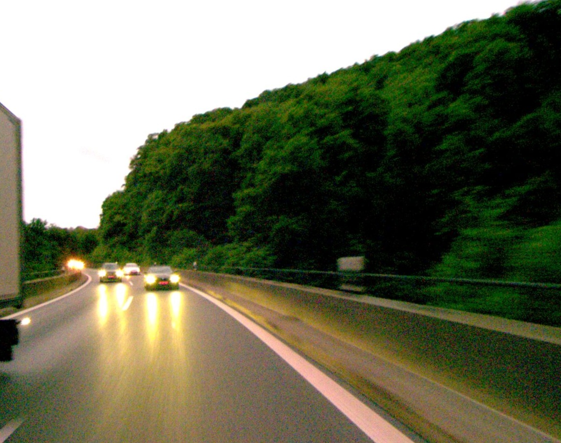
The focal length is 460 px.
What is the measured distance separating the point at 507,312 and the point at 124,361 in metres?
12.8

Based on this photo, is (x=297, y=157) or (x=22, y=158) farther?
(x=297, y=157)

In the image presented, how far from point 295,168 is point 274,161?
6411 mm

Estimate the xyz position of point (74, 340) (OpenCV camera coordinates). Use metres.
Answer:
(-4.59, 2.63, 9.45)

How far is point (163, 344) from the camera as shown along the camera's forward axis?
9.02 meters

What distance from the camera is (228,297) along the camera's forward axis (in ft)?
58.7

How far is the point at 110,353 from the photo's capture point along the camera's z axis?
8.11m

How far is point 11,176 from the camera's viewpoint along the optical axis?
245 inches

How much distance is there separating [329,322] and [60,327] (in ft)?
24.5

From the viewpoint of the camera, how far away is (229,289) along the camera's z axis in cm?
2042

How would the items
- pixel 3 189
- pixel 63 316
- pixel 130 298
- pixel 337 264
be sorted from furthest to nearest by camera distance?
pixel 337 264 > pixel 130 298 > pixel 63 316 > pixel 3 189

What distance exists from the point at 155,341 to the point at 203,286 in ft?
53.1

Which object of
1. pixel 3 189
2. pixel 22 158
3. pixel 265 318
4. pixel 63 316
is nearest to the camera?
pixel 3 189

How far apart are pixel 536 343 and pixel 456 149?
7235 cm

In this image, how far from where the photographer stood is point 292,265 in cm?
6725

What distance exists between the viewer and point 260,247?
71086mm

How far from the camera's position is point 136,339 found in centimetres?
963

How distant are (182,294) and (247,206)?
161ft

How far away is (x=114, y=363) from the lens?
23.8 ft

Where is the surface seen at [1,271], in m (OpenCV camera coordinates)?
(-3.86, 0.68, 5.77)

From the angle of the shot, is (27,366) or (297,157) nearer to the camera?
(27,366)

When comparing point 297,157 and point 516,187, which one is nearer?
point 297,157

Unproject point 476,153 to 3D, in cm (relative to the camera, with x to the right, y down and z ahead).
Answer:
(3230, -1108, 8935)
